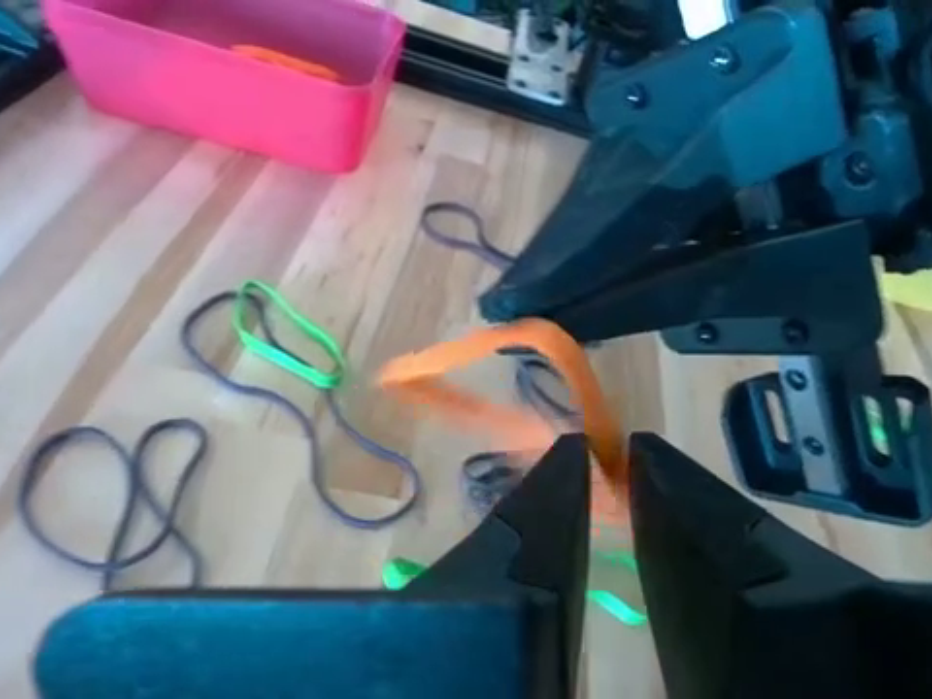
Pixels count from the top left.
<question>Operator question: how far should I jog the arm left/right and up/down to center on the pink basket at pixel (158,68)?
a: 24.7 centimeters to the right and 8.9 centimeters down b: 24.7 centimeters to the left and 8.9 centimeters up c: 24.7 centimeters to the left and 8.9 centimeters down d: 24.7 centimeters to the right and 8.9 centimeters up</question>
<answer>b: 24.7 centimeters to the left and 8.9 centimeters up</answer>
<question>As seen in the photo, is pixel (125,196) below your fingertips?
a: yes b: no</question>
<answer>b: no</answer>
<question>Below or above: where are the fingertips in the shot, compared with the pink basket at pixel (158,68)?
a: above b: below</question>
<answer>b: below</answer>
